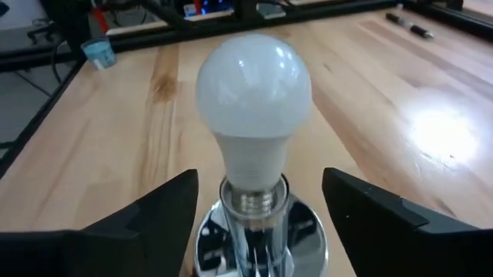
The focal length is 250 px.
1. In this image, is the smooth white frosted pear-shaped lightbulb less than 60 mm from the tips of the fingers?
yep
